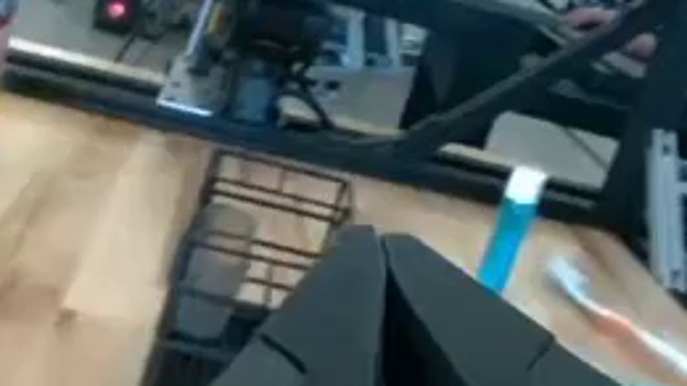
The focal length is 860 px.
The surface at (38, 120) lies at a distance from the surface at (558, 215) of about 0.38 meters.
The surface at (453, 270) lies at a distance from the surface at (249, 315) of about 0.29 meters.
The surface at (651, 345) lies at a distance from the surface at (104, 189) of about 0.32 meters.
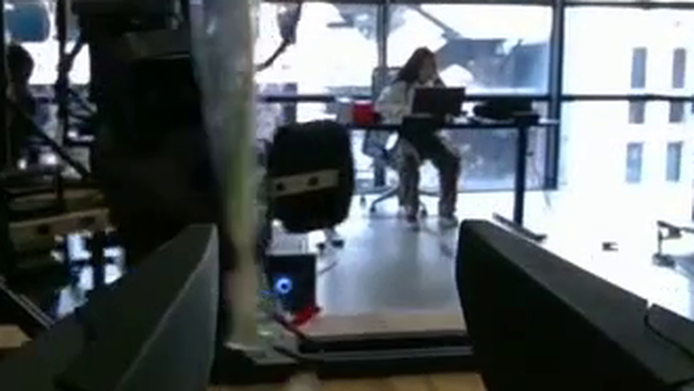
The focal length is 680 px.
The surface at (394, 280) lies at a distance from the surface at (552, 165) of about 1.85 meters.
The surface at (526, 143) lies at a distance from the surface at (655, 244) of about 0.93 meters.
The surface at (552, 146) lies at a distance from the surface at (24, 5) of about 3.37 meters.
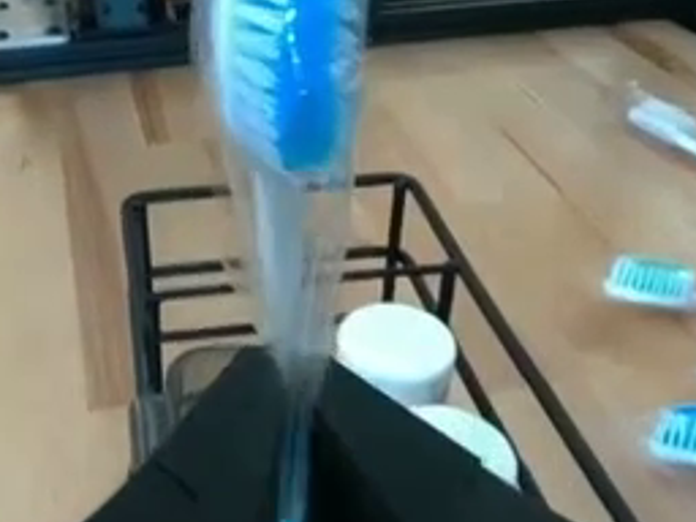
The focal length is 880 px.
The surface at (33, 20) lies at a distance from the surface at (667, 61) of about 0.38 meters.
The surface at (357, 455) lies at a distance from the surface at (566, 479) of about 0.22 meters.
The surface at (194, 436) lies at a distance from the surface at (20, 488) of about 0.21 meters.
